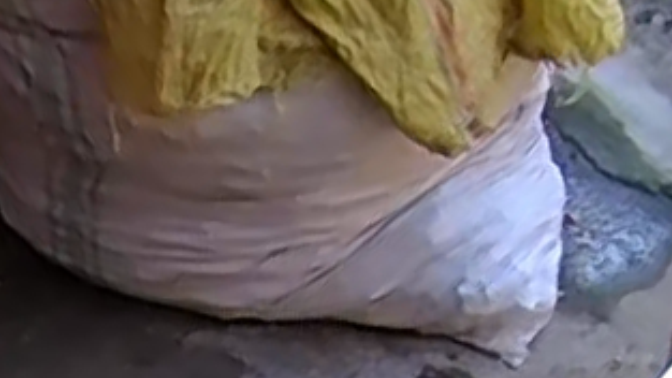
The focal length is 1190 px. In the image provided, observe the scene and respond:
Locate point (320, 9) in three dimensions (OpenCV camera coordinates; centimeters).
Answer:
(-1.0, -12.1, 81.2)

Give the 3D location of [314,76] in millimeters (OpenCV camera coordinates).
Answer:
(-15, -82, 868)

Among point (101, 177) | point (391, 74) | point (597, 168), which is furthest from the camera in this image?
point (597, 168)

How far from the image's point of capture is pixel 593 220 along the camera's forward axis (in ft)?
3.984

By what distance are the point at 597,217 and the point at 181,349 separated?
44.1cm

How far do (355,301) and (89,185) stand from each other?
26.0cm

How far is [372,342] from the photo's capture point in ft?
3.612

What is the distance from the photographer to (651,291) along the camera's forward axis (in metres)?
1.138

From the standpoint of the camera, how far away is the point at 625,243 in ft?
3.867

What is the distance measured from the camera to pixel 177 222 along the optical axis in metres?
1.043

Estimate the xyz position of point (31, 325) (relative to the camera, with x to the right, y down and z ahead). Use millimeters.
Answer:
(-292, 131, 1144)

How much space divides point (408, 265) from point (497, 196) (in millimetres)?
111

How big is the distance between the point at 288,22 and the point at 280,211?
0.748ft

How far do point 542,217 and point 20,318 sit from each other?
1.666 ft

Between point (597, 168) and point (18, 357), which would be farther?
point (597, 168)

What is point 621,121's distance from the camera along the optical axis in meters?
1.297

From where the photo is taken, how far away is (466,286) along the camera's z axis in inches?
42.03

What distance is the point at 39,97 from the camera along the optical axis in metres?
0.919

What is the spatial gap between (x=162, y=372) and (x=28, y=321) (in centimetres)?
15.2

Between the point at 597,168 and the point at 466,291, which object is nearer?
the point at 466,291

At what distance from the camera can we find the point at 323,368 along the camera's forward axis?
3.586 ft

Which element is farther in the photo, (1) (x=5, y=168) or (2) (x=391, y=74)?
(1) (x=5, y=168)

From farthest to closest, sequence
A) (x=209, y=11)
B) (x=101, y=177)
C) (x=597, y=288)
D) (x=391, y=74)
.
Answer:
(x=597, y=288)
(x=101, y=177)
(x=391, y=74)
(x=209, y=11)
